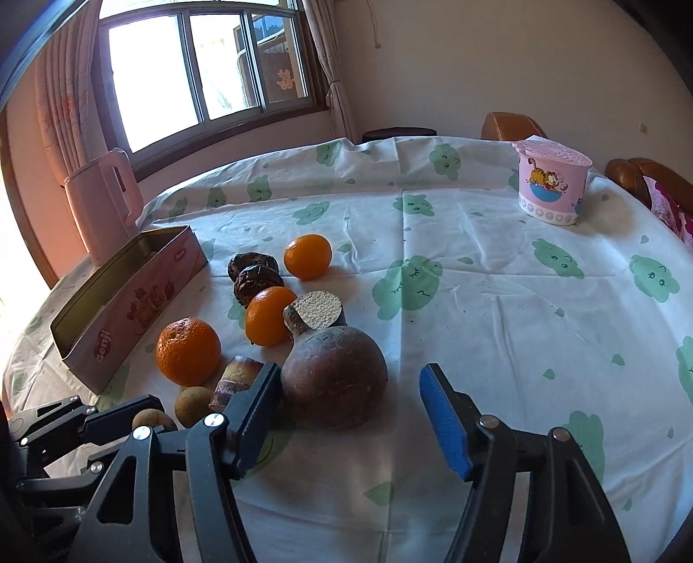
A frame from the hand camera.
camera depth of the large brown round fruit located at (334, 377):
9.8 centimetres
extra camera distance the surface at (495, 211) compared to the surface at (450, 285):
8.3 centimetres
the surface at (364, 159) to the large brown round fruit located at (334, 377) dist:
33.5 centimetres
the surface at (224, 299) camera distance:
21.2 centimetres
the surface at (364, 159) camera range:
34.2 centimetres
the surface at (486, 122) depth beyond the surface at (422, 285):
101.3 centimetres
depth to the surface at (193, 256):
25.1 centimetres
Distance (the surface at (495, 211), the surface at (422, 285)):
17.1 centimetres
